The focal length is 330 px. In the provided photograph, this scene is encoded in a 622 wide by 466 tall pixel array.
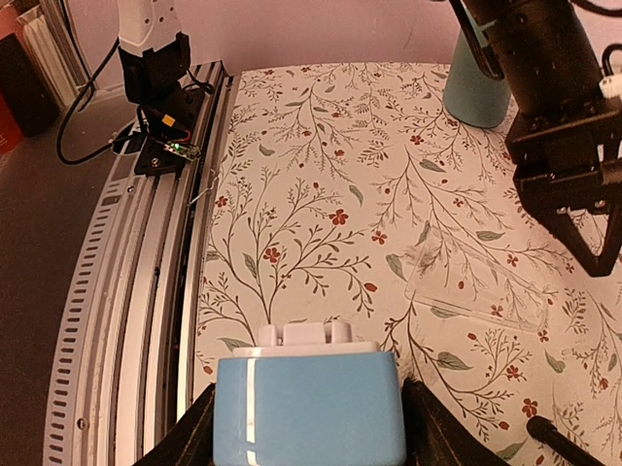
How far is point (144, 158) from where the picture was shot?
0.396m

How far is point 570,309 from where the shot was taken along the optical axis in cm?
25.3

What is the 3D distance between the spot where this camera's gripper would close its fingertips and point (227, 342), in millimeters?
187

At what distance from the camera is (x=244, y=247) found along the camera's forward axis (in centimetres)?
31.7

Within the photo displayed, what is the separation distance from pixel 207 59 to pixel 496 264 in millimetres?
609

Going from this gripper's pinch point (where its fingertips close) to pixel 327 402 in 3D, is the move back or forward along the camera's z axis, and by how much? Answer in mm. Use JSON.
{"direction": "back", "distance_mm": 37}

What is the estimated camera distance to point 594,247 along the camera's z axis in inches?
11.48

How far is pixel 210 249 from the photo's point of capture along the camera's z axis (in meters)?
0.318

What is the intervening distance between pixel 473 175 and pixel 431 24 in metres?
0.390

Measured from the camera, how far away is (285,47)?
57.3 centimetres

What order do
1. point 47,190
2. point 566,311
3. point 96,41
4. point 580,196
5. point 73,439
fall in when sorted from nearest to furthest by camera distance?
point 580,196
point 73,439
point 566,311
point 47,190
point 96,41

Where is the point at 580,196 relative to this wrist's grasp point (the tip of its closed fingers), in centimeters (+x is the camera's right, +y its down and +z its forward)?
(12.4, -6.9, 2.6)

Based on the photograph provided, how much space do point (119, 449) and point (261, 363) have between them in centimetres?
25.8

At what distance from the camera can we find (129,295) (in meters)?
0.293

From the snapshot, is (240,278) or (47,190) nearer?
(240,278)

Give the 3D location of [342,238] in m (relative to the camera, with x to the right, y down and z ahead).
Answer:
(0.029, 0.007, 0.317)

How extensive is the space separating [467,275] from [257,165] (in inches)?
10.32

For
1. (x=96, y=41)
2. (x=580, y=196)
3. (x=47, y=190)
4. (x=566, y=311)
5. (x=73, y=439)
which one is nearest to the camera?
(x=580, y=196)

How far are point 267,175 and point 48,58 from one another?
0.573 m

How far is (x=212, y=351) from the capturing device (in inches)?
10.08

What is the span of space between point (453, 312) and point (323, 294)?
11.6 cm

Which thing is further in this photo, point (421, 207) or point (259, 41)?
point (259, 41)

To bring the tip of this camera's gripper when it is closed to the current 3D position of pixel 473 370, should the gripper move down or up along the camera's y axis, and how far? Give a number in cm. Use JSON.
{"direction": "down", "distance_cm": 6.2}

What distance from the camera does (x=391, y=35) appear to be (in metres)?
0.562

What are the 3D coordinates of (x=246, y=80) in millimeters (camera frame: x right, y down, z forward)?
(-113, -258, 518)

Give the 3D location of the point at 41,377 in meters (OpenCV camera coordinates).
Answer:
(-0.273, 0.147, 0.232)

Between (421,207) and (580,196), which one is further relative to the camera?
(421,207)
